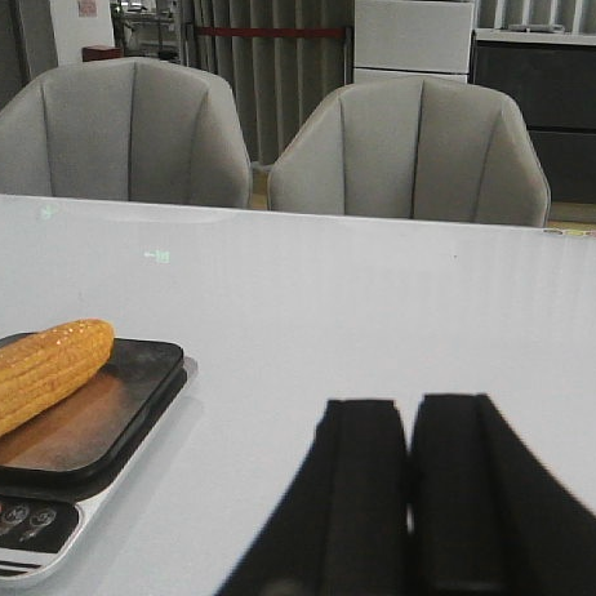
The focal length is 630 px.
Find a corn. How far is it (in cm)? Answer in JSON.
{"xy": [40, 369], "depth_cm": 36.8}
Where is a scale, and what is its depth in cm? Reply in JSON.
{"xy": [54, 470], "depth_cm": 33.7}
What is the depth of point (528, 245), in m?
0.803
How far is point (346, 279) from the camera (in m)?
0.681
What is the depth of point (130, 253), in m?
0.728
